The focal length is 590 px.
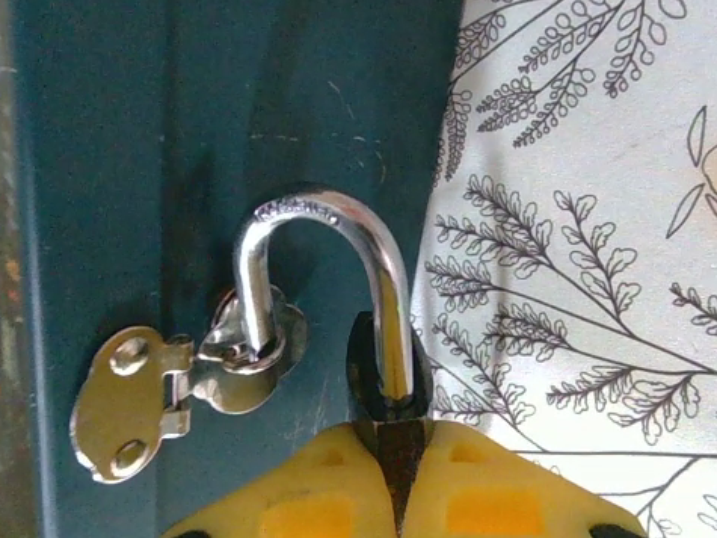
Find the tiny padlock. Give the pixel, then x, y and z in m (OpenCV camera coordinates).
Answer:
[391, 331], at (0.005, 0.008, 0.080)

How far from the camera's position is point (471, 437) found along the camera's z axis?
0.281 ft

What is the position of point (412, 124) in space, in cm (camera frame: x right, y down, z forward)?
(1.0, -2.6, 10.4)

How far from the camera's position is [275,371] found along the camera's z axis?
0.303ft

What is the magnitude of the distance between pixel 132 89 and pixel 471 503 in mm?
63

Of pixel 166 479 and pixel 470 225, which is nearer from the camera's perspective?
pixel 166 479

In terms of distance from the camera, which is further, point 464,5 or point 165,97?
point 464,5

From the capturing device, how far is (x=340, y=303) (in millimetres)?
108

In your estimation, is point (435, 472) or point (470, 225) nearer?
point (435, 472)

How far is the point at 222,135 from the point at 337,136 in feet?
0.07

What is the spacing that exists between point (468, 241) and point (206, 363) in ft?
0.18

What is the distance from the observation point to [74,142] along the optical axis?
62mm

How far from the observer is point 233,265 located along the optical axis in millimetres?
81

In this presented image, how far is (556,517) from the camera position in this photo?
0.07 m

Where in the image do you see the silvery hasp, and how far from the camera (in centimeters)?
[154,393], 7.9 centimeters

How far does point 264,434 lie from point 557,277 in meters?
0.06

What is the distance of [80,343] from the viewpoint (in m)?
0.07

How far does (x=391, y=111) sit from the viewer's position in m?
0.10

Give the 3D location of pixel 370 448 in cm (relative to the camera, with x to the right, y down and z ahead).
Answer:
(0.2, 2.5, 8.4)
